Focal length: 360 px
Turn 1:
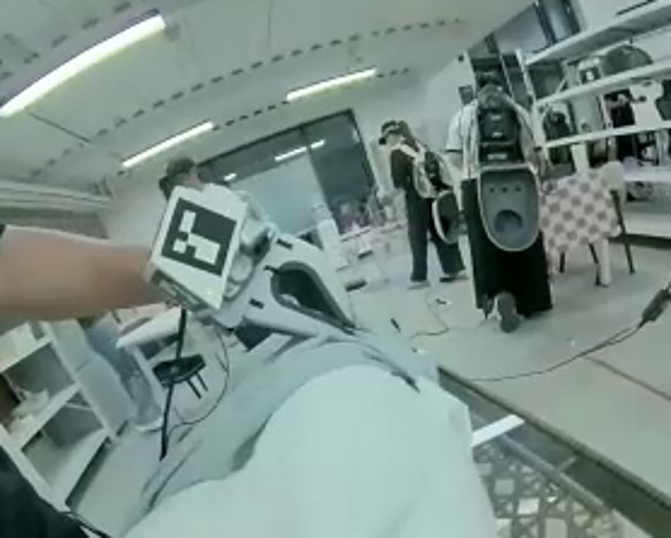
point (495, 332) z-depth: 2.2 metres
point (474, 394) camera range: 0.5 metres
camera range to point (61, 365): 2.4 metres
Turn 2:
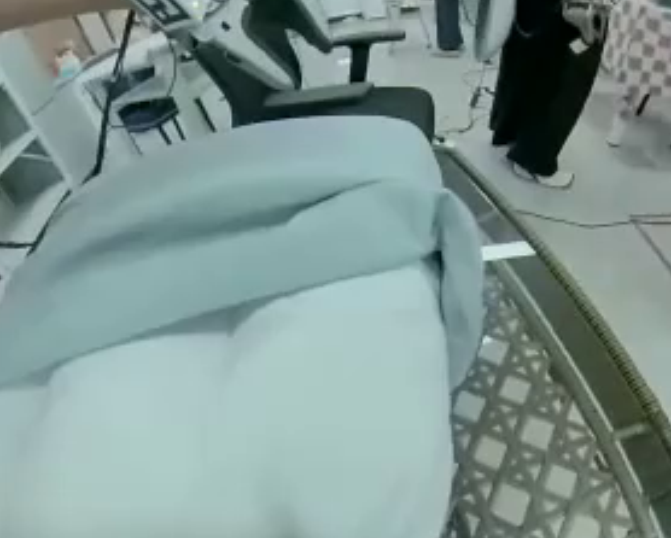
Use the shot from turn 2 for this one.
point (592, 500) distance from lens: 0.2 metres
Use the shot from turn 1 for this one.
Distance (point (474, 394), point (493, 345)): 1.7 metres
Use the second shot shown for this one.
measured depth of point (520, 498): 0.2 metres
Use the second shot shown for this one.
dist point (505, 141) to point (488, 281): 1.8 metres
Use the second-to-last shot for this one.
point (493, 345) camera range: 2.0 metres
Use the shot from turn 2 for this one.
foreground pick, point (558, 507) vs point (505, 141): point (558, 507)
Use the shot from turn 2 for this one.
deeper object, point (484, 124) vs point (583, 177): point (484, 124)
